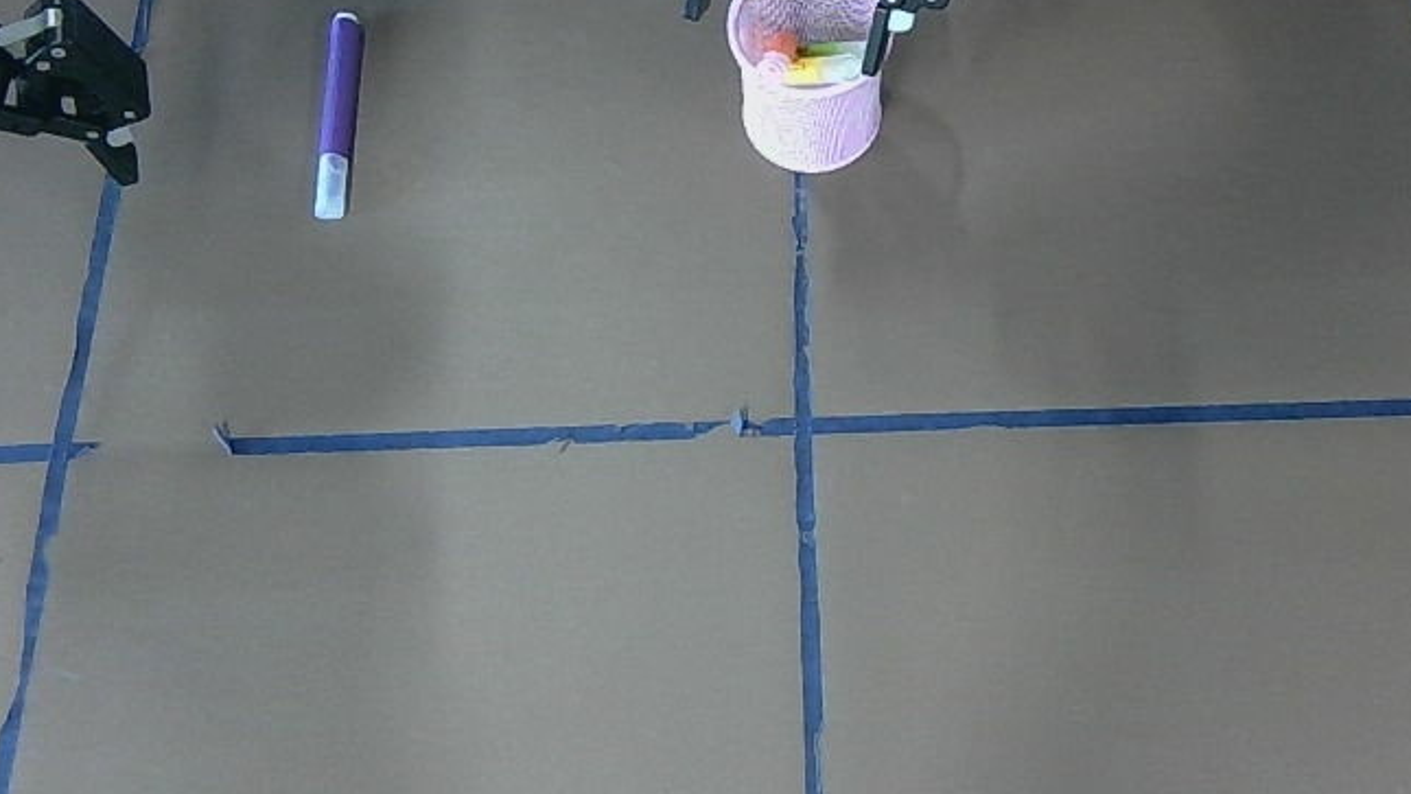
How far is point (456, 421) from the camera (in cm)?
83.0
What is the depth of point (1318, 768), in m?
0.78
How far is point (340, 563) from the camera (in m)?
0.80
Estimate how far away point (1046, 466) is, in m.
0.83
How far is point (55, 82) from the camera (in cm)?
62.7
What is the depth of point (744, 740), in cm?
76.8
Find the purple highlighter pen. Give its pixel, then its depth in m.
(340, 134), 0.882 m
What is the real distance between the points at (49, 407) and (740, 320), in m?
0.38
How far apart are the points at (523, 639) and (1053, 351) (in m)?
0.33
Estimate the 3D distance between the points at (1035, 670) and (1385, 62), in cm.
44.5
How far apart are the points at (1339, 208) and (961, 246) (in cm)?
23.2
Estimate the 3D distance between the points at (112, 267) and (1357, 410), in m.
0.71
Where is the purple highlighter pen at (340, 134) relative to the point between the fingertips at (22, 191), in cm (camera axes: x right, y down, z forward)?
6.0, -4.1, 21.5
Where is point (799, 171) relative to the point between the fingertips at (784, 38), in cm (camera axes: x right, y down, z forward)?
-0.3, 5.9, 14.9
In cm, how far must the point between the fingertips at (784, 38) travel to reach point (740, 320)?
18.6
